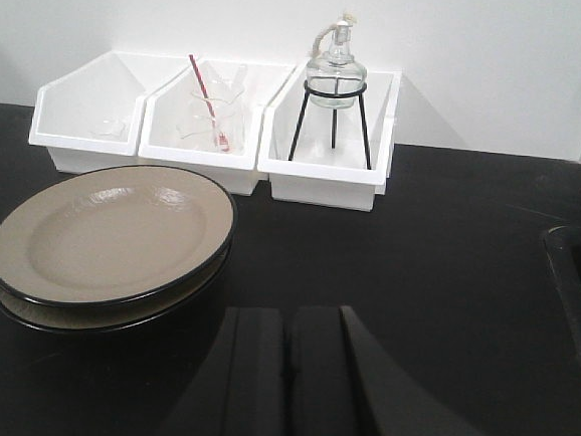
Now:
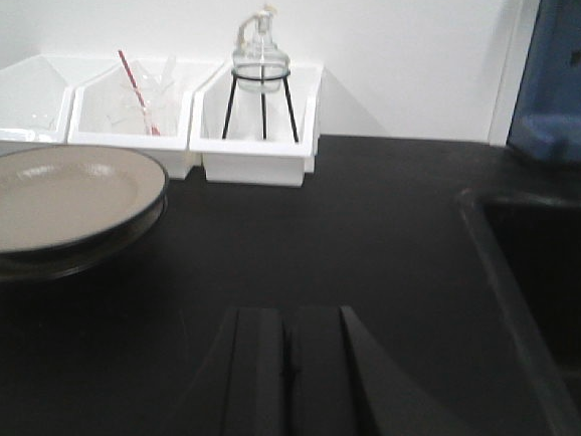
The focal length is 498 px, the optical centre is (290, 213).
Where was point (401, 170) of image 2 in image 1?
[481, 195]
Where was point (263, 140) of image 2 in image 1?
[332, 151]
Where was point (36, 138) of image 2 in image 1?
[108, 149]
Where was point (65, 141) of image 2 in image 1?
[136, 154]
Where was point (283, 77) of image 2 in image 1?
[359, 93]
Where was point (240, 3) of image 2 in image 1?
[317, 4]
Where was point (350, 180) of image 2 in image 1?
[424, 206]
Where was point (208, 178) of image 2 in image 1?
[274, 195]
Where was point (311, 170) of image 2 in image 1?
[382, 192]
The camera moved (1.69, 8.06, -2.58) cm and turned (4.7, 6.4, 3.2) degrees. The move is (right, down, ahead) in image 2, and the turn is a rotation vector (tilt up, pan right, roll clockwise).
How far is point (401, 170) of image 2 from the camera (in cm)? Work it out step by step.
Same point in image 1: (481, 195)
Lens distortion: small
With the camera's turn undone = (481, 195) rotated by (-4.7, -6.4, -3.2) degrees = (419, 227)
Shift in y = 227 − 170 = 57 px
Pixels from centre = 227 − 213 = 14 px
Depth = (focal length × move down − pixels from centre × move ahead) ÷ shift = (498 × 8.06 − 14 × (-2.58)) ÷ 57 = (4013.88 − (-36.12)) ÷ 57 = 4050 ÷ 57 = 71.1 cm
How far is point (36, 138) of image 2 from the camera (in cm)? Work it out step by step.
Same point in image 1: (108, 149)
Lens distortion: small
With the camera's turn undone = (108, 149) rotated by (-4.7, -6.4, -3.2) degrees = (41, 200)
Shift in y = 200 − 138 = 62 px
Pixels from centre = 200 − 213 = -13 px
Depth = (focal length × move down − pixels from centre × move ahead) ÷ shift = (498 × 8.06 − (-13) × (-2.58)) ÷ 62 = (4013.88 − 33.54) ÷ 62 = 3980.34 ÷ 62 = 64.2 cm
